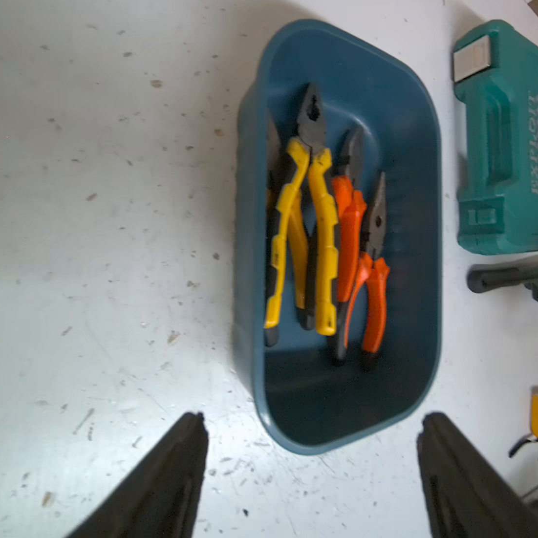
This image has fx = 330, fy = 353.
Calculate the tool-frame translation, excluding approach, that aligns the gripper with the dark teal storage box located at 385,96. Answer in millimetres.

Right: 59 mm, up: 66 mm

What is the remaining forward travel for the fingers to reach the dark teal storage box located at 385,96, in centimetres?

22.7 cm

